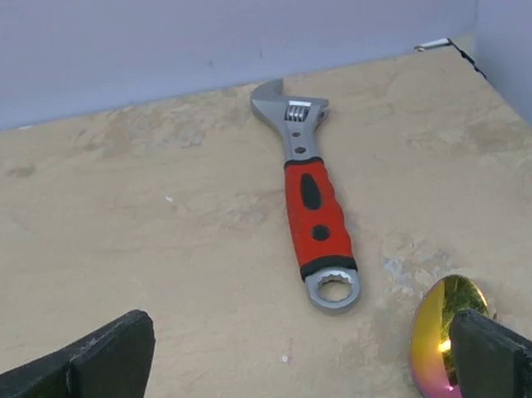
the wrench at 291,115 left-right relation to gripper:
Left.
remaining end effector advance to the wrench at 291,115:
274 millimetres.
